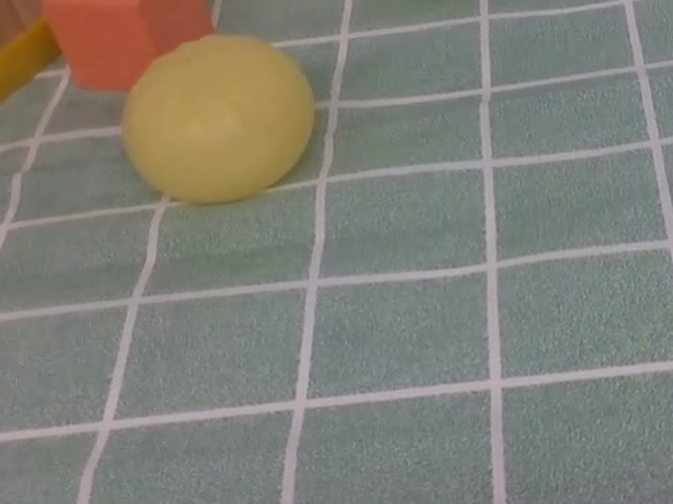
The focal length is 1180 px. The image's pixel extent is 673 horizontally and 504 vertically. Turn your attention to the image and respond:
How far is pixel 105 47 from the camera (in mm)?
397

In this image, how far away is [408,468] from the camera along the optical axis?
275 millimetres

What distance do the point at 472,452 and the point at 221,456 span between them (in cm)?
6.2

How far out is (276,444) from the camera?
0.950 ft

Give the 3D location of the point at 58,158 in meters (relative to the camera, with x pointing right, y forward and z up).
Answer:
(-0.090, 0.399, 0.030)

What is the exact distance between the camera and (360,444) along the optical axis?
283 mm

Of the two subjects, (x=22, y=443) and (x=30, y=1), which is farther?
(x=30, y=1)

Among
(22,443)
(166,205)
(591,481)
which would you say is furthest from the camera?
(166,205)

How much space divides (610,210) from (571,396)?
63 mm

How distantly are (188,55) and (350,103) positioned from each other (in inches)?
2.35

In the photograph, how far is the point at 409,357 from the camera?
0.981ft

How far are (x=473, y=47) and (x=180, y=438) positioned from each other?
0.167m

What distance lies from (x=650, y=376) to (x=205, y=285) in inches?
5.09

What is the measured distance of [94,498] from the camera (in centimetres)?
29.4

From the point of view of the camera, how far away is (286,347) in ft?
1.023

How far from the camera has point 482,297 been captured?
30.7 centimetres

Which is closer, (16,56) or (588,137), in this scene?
(588,137)

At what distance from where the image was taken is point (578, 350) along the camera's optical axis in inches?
11.25

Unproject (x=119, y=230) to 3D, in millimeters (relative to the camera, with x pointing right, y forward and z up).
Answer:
(-65, 370, 7)

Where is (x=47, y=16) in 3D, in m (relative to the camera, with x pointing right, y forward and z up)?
(-0.092, 0.396, 0.076)

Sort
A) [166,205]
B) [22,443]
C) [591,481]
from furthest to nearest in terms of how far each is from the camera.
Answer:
[166,205] > [22,443] > [591,481]

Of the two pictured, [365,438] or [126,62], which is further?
[126,62]

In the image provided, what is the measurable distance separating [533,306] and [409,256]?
4.2 centimetres
